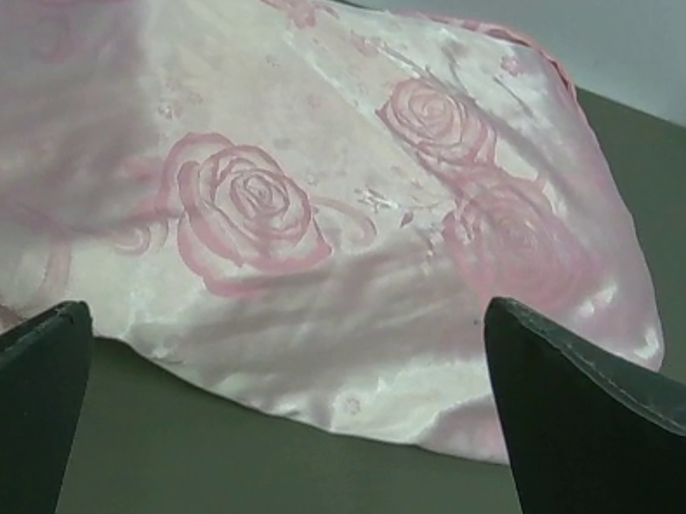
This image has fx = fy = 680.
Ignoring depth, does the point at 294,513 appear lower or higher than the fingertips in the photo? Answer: lower
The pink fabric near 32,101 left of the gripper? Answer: yes
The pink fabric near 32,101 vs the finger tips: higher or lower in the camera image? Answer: higher
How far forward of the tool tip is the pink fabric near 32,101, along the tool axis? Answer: 255 mm
